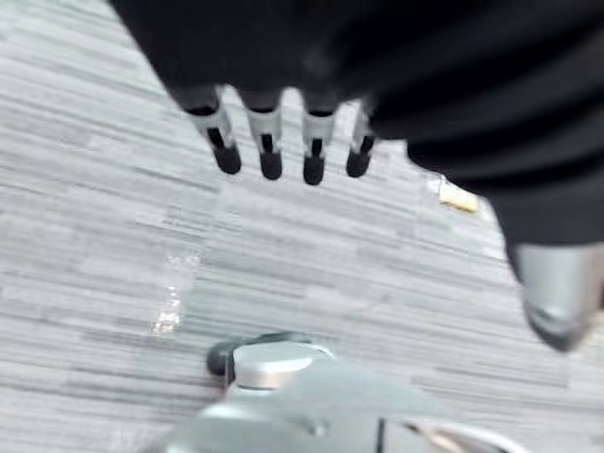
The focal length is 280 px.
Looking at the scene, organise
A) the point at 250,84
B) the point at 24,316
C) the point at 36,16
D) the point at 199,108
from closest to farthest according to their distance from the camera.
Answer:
the point at 250,84, the point at 199,108, the point at 24,316, the point at 36,16

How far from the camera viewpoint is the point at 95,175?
54.5cm

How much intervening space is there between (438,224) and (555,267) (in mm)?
625

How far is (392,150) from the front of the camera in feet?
2.502

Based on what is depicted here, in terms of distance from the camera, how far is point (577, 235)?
0.430 ft

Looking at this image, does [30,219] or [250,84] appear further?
[30,219]

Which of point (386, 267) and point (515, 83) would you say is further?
point (386, 267)

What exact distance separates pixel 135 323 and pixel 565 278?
579 millimetres

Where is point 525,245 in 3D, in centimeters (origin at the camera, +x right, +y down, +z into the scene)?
(11.3, 0.5, 14.8)

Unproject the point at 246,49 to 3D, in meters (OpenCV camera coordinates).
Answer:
(-0.022, -0.065, 0.099)

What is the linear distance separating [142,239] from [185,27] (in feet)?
1.738

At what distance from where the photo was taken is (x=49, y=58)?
1.891 feet

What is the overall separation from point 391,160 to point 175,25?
2.367 ft

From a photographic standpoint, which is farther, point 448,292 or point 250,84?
point 448,292

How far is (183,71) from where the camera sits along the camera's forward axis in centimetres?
10.8

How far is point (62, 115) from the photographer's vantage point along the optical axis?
556 mm

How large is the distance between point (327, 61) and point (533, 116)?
76 millimetres

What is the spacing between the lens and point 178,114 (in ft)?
2.035

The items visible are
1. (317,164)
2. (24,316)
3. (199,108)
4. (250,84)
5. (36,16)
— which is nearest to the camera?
(250,84)

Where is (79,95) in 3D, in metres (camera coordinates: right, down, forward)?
(-0.465, -0.284, 0.575)

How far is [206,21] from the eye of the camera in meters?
0.091

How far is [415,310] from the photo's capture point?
65.7cm

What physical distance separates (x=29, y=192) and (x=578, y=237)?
73.5cm
